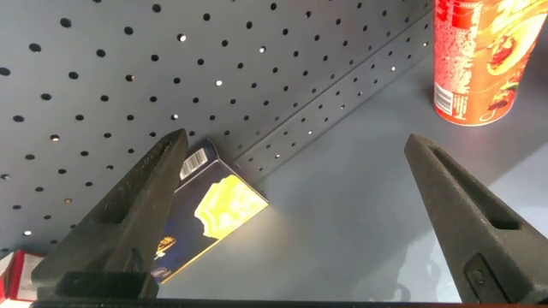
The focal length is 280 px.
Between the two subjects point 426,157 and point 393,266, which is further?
point 393,266

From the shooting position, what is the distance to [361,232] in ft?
0.872

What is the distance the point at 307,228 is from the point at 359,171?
0.082 m

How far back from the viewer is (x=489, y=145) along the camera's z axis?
10.16 inches

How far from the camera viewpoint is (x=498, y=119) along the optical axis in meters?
0.265

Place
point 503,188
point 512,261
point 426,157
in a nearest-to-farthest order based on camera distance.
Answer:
point 512,261 < point 426,157 < point 503,188

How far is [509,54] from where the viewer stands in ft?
0.712

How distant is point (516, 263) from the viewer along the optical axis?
68 mm

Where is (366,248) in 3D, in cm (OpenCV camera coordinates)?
(8.6, 8.3, 25.6)

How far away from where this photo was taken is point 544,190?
0.224m

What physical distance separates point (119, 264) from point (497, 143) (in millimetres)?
311

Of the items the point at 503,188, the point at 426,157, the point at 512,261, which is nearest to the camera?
the point at 512,261

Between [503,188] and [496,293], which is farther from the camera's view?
[503,188]

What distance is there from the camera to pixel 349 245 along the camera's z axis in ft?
0.864

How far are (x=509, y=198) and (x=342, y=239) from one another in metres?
0.143

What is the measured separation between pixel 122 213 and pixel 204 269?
0.264 m

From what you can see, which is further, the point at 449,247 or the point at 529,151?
the point at 529,151

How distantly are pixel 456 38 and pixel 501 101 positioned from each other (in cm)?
8.4

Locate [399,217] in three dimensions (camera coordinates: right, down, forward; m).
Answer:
(0.117, 0.055, 0.258)

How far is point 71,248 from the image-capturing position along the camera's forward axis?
69mm

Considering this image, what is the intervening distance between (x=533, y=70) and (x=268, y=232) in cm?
31.9

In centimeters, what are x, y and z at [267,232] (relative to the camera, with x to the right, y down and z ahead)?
(-0.6, 8.2, 31.0)

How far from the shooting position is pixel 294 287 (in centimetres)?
26.4
